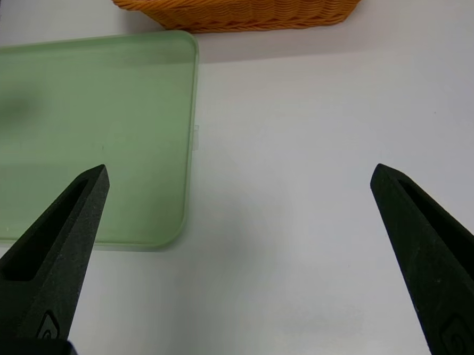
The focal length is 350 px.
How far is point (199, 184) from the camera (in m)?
0.366
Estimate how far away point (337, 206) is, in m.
0.334
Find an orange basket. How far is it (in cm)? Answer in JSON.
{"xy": [197, 14], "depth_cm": 38.3}
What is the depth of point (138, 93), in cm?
41.7
